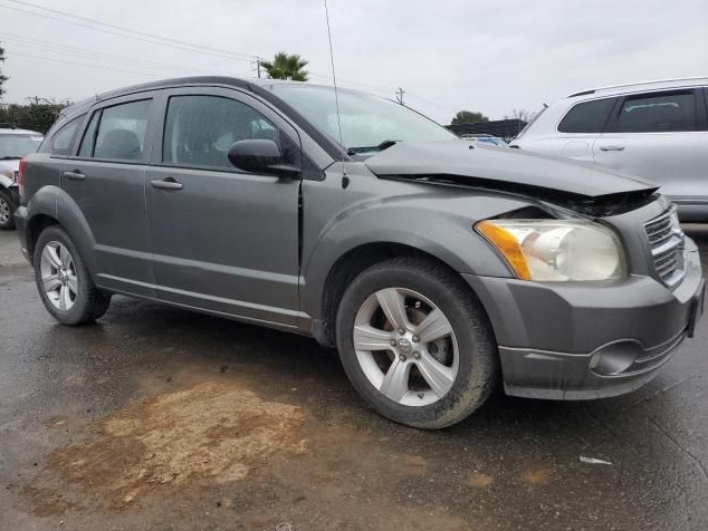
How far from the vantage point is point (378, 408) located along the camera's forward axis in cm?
293

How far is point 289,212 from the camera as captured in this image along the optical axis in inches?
122

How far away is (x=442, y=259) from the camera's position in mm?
2587

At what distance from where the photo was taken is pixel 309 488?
2410 millimetres

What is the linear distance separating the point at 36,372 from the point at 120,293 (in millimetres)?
710

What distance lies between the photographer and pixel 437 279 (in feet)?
8.66

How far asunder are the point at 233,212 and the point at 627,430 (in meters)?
2.21

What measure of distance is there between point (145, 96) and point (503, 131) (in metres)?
17.6

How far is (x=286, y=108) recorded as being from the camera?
3.26 meters

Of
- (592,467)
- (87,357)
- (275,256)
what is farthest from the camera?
(87,357)

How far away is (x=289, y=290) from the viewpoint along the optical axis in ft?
10.4

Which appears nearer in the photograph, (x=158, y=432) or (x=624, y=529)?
(x=624, y=529)

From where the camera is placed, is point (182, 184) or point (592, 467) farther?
point (182, 184)

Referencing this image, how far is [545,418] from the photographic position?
2931 millimetres

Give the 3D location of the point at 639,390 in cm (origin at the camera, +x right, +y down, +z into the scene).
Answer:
(147, 65, 319)

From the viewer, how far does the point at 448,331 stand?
104 inches

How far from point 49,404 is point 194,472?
1.23 m

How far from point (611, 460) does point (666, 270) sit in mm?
831

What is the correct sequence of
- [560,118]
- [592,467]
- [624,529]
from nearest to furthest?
[624,529] < [592,467] < [560,118]

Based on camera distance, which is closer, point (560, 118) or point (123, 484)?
point (123, 484)

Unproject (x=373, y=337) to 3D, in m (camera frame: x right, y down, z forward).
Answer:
(0.09, 0.34, 2.89)

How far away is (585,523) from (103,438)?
210cm

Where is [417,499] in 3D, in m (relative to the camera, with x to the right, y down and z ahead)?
(0.24, 0.88, 2.31)
